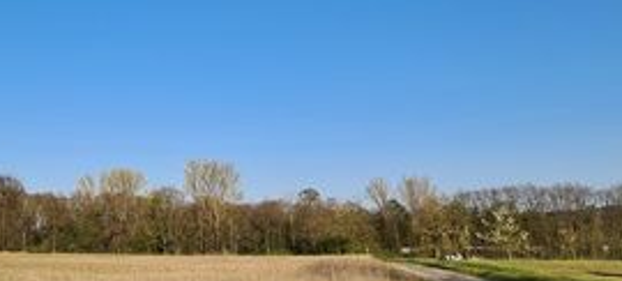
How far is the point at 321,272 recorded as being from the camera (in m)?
33.8

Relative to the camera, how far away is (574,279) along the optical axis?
36919 mm

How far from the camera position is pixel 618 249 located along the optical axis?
78.6m

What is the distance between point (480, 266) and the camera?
56.4 metres

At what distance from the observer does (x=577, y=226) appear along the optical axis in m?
85.4

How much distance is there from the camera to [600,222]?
83.4 meters
